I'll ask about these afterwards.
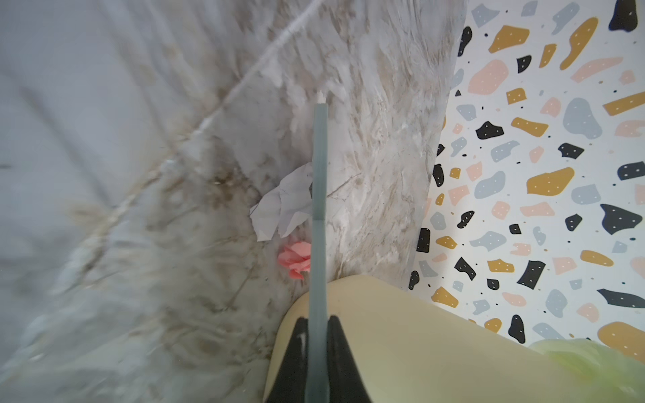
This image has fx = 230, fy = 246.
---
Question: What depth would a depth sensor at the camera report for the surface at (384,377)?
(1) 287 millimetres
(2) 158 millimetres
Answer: 2

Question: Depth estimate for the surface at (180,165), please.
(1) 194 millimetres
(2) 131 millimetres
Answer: 2

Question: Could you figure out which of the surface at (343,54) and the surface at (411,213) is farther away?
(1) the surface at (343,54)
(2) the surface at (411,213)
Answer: 2

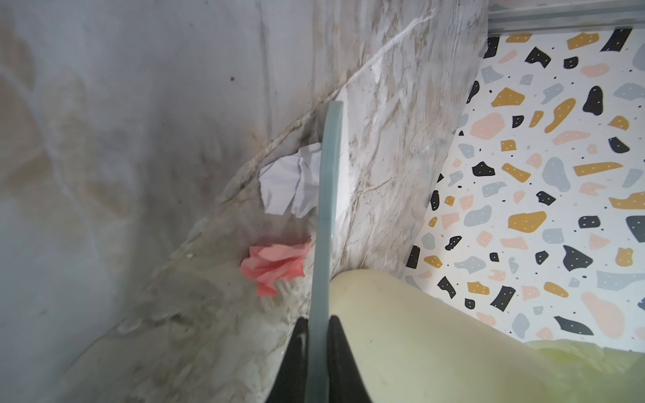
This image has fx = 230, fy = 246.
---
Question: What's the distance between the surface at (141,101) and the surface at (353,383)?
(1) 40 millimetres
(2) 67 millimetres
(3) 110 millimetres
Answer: 3

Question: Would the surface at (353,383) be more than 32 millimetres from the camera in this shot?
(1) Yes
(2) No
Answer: 1

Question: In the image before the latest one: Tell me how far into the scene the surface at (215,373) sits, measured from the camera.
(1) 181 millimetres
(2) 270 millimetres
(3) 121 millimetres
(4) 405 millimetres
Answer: 1

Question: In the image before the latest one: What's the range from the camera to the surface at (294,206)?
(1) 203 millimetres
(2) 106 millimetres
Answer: 1

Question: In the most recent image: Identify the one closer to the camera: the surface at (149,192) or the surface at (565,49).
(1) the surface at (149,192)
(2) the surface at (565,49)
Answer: 1

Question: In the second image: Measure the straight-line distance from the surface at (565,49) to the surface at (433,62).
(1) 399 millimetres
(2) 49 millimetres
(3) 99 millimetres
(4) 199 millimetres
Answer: 1

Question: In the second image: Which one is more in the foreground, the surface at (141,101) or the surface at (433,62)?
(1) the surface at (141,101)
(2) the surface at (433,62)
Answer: 1

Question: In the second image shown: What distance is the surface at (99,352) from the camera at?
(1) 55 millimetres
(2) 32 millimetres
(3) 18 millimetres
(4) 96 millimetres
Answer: 4

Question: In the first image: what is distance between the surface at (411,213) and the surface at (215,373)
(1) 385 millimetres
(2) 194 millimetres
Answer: 1

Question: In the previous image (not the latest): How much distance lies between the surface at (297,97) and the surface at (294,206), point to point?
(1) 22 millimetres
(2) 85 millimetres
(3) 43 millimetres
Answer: 2

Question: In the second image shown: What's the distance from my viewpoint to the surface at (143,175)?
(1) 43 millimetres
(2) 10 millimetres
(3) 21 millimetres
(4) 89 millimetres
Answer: 4

